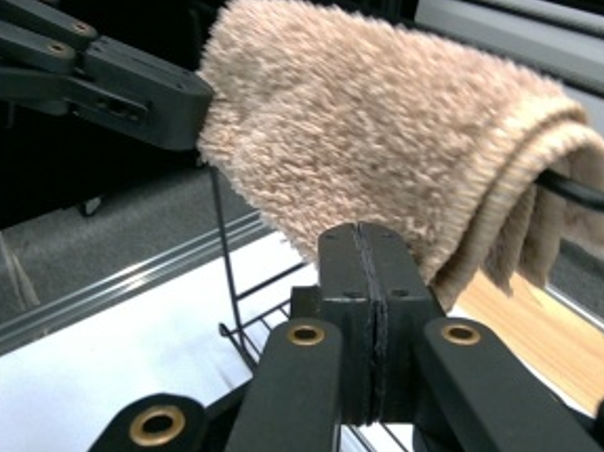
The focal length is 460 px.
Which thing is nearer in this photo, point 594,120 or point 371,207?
point 371,207

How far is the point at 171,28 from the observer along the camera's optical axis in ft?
3.91

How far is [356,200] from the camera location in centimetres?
11.9

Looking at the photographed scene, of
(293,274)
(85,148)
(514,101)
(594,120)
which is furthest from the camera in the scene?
(85,148)

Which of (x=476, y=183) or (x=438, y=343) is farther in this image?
(x=476, y=183)

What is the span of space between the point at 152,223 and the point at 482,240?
1.47 meters

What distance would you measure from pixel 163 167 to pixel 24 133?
1.409 ft

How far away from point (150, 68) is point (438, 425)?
0.449ft

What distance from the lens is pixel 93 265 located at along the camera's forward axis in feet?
4.42

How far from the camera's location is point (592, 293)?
1.19 meters

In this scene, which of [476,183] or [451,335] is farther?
[476,183]

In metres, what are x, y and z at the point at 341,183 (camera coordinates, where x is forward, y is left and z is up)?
(0.129, -0.011, 0.012)

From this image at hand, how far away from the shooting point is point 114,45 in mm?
153

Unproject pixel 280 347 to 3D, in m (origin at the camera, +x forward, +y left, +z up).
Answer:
(0.066, 0.003, -0.018)

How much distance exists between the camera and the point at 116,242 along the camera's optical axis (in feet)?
4.65

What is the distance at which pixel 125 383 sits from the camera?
1.166 feet

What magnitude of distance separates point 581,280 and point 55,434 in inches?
51.29

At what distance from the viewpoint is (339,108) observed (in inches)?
5.27

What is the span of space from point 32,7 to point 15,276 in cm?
138.5

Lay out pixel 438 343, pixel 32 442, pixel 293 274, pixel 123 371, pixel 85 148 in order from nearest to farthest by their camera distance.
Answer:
pixel 438 343 → pixel 32 442 → pixel 123 371 → pixel 293 274 → pixel 85 148

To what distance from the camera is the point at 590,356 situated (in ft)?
1.25

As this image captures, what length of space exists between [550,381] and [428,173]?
0.33 meters

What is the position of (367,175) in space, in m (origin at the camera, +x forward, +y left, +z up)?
(0.116, -0.017, 0.013)
